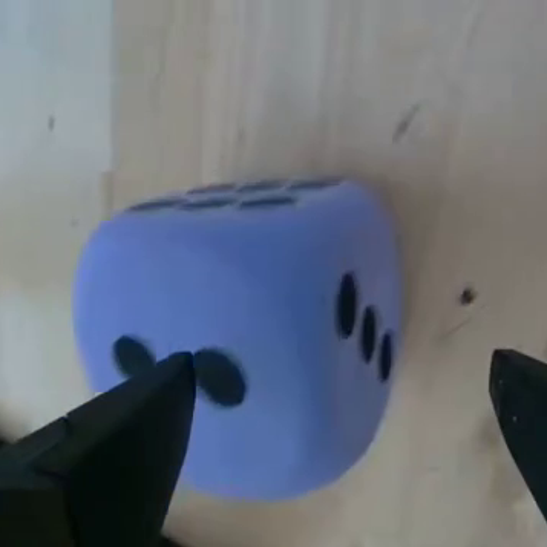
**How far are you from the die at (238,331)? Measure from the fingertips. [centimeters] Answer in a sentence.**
Measured from the fingertips, the die at (238,331) is 3 centimetres away.

